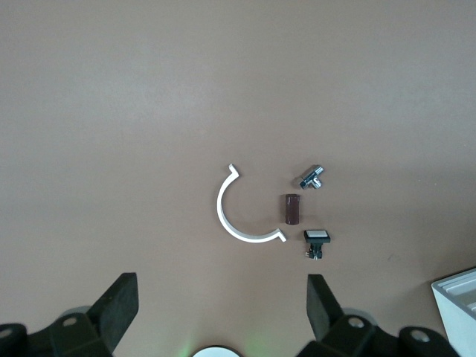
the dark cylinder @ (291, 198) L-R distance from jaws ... Right: 11.6 centimeters.
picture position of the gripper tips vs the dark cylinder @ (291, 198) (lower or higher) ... Lower.
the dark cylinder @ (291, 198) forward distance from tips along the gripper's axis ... 43.3 centimeters.
